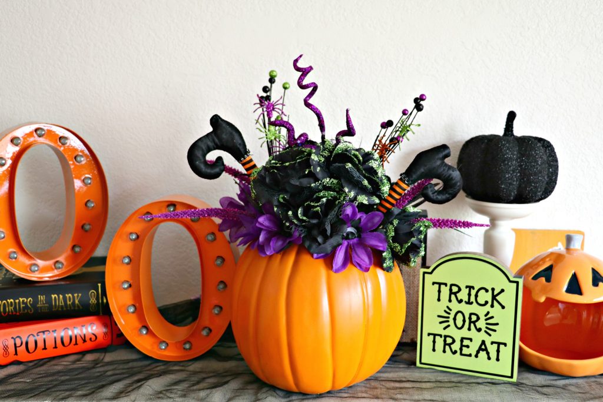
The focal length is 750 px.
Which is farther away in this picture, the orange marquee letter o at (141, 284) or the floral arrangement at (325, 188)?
orange marquee letter o
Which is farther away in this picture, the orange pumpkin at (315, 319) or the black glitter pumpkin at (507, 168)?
black glitter pumpkin
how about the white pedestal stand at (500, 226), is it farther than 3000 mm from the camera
No.
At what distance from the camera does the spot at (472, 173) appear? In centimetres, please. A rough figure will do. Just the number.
114
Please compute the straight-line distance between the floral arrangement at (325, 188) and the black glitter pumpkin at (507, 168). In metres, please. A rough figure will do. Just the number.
0.33
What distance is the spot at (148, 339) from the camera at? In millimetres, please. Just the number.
1111
